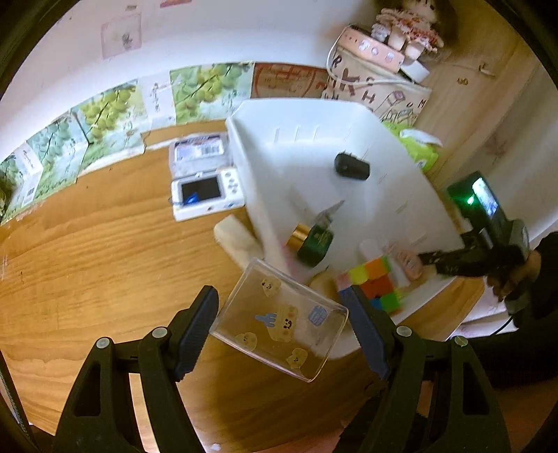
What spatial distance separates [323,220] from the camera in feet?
0.877

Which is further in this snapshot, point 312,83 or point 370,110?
point 312,83

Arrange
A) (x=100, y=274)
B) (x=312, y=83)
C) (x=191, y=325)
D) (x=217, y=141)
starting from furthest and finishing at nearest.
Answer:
(x=312, y=83)
(x=217, y=141)
(x=100, y=274)
(x=191, y=325)

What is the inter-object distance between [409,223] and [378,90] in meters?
0.233

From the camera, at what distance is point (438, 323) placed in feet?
0.795

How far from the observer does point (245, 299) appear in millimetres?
118

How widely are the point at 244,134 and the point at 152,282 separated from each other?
0.782 feet

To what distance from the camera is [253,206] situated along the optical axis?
0.214m

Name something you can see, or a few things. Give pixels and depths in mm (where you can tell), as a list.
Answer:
- lettered basket (377, 87): 273 mm
- cream block (237, 240): 209 mm
- clear plastic box (279, 324)
- white handheld console (208, 192): 247 mm
- white bin (307, 150): 339 mm
- flat case (201, 150): 266 mm

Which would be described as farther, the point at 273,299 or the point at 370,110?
the point at 370,110

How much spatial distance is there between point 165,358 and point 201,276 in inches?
6.71

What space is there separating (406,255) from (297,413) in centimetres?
24.4

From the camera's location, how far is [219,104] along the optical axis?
1.181 feet

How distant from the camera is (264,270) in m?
0.126

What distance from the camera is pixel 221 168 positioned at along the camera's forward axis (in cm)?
26.7

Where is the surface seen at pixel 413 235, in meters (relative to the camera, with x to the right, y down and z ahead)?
(0.204, 0.004, 0.283)

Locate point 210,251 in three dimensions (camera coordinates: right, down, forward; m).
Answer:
(-0.080, 0.021, 0.240)

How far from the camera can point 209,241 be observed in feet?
0.805
